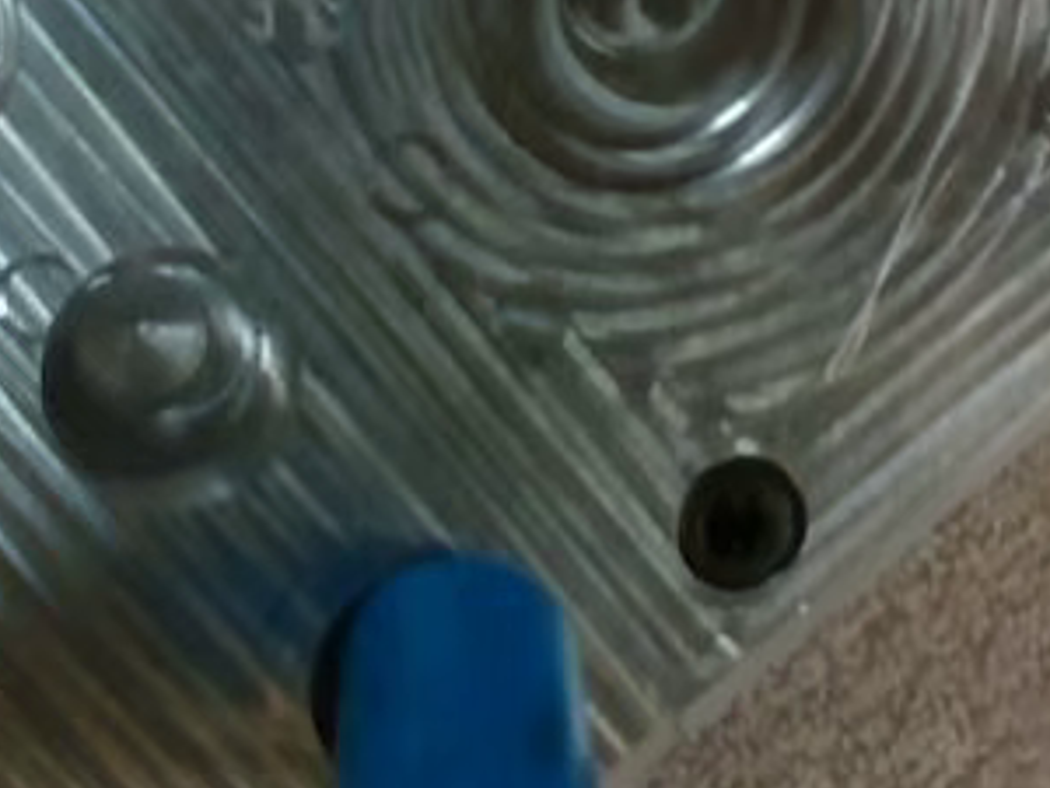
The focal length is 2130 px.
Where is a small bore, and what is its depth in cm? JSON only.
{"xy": [747, 506], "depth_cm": 16.3}
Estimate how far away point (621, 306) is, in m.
0.158
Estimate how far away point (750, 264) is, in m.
0.160
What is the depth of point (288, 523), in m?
0.155
